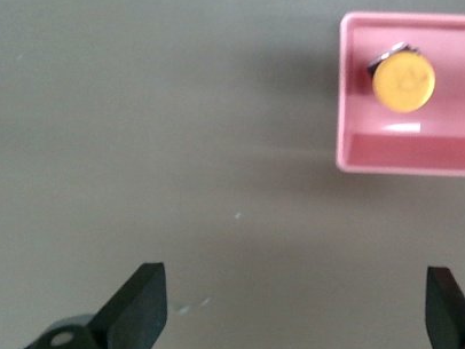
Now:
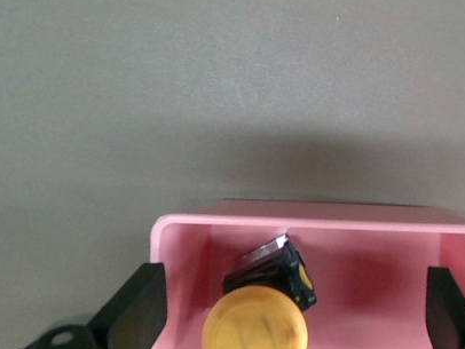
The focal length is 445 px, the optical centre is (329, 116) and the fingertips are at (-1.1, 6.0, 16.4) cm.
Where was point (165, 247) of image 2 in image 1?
[347, 34]
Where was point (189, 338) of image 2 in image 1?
[349, 104]
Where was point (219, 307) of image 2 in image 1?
[383, 63]
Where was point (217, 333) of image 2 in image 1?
[383, 77]
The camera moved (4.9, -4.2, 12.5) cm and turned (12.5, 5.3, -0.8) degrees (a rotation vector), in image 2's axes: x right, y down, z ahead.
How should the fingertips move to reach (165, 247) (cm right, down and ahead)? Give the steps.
Same point in image 1: (347, 34)
Lens distortion: small
With the camera's turn undone = (347, 34) rotated by (-12.5, -5.3, 0.8) degrees = (306, 132)
Parallax in x = 306 - 165 = 141 px
Pixels from centre = 306 - 329 = -23 px
Depth = (focal length * move right - pixels from centre * move ahead) / parallax = (445 * 4.9 - (-23) * 12.5) / 141 = (2180.5 - (-287.5)) / 141 = 2468 / 141 = 17.5 cm
Right of the camera = (x - centre x) * depth / focal length = (165 - 329) * 17.5 / 445 = -6.4 cm
Down from the camera = (y - centre y) * depth / focal length = (247 - 116) * 17.5 / 445 = 5.2 cm
From the fingertips = (right, down, depth) - fingertips = (-6.4, 5.2, 17.5) - (-1.1, 6.0, 16.4) = (-5.3, -0.8, 1.1) cm
If I closed now, would that point be between the fingertips? no
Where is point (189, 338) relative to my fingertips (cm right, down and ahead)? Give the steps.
Same point in image 1: (349, 104)
Lens distortion: small
With the camera's turn undone = (349, 104) rotated by (-12.5, -5.3, 0.8) degrees = (307, 202)
Parallax in y = 202 - 338 = -136 px
Pixels from centre = 202 - 116 = 86 px
Depth = (focal length * move down - pixels from centre * move ahead) / parallax = (445 * (-4.2) - 86 * 12.5) / (-136) = (-1869 - 1075) / (-136) = -2944 / (-136) = 21.6 cm
Right of the camera ≈ -6.9 cm
Down from the camera ≈ 10.9 cm
From the fingertips = (right, down, depth) - fingertips = (-6.9, 10.9, 21.6) - (-1.1, 6.0, 16.4) = (-5.8, 4.9, 5.2) cm
If I closed now, would that point be between the fingertips? no
